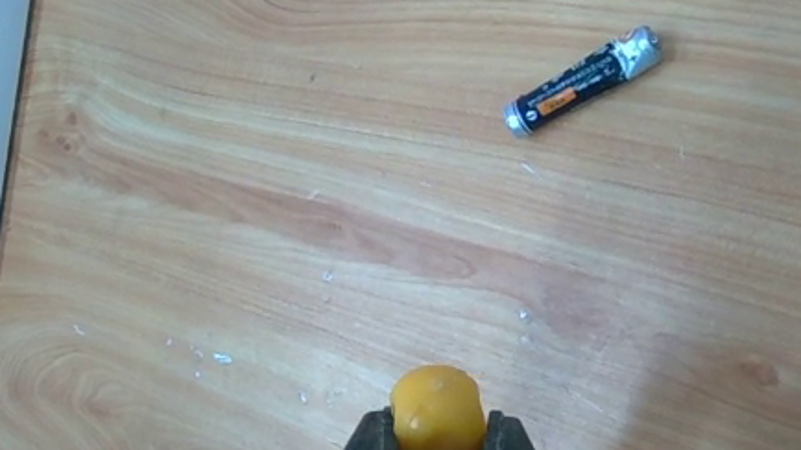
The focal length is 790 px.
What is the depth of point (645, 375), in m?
0.204
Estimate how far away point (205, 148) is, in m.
0.281
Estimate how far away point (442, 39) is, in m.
0.233
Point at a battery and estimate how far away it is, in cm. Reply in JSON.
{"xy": [632, 52], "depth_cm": 19.6}
